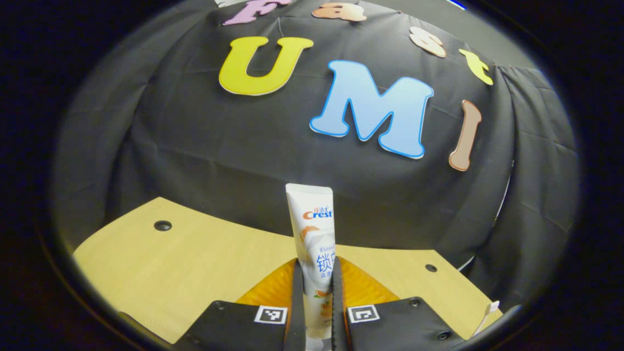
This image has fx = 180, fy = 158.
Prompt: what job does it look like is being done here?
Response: It looks like a pick-and-place job with a tube of Crest toothpaste.

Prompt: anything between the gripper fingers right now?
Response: Yes, a mostly white Crest tube is held upright between the fingers.

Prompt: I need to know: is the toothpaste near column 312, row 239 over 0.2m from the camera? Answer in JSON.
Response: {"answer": false}

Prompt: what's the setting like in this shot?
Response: A light wood-coloured tabletop in front of a black cloth backdrop with colourful letters on it.

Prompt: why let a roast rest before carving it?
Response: Resting helps the meat hold onto its juices so less runs out when you cut it.

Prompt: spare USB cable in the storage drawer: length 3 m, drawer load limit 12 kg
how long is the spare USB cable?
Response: 3 m

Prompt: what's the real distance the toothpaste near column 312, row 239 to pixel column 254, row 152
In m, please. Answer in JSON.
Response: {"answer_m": 0.455}

